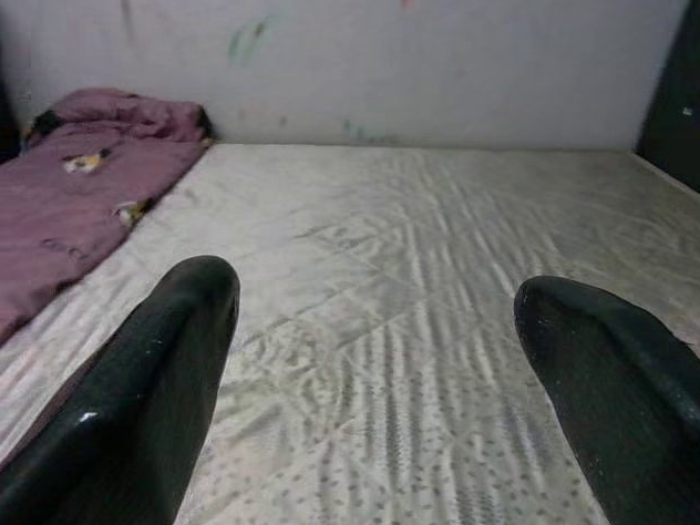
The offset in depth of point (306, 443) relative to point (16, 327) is -14.2 centimeters.
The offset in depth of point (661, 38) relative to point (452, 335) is 47.3 centimeters.
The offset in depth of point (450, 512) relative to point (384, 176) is -67.2 centimeters.
